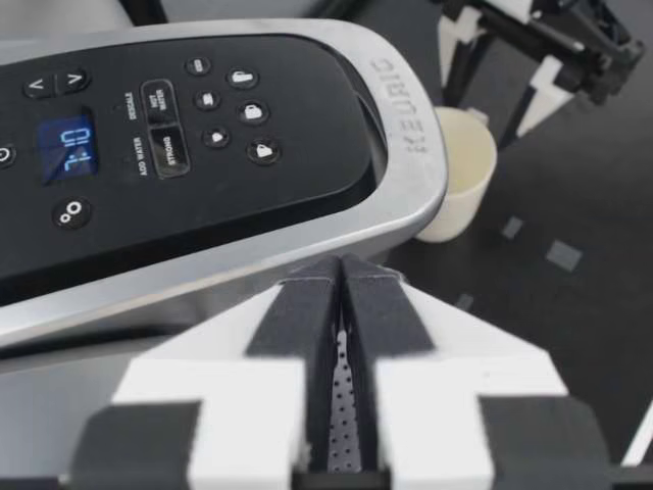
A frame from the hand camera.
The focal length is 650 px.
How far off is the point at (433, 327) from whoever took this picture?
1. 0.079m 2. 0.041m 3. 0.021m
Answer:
1. 0.079m
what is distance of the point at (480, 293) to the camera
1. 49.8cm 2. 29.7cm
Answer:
1. 49.8cm
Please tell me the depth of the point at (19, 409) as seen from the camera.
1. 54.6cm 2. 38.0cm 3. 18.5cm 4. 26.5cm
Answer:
3. 18.5cm
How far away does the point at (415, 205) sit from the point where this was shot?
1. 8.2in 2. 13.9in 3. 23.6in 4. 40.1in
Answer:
1. 8.2in
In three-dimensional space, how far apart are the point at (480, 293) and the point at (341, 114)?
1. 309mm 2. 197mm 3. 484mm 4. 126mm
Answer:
1. 309mm
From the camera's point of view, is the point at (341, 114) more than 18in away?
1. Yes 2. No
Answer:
2. No
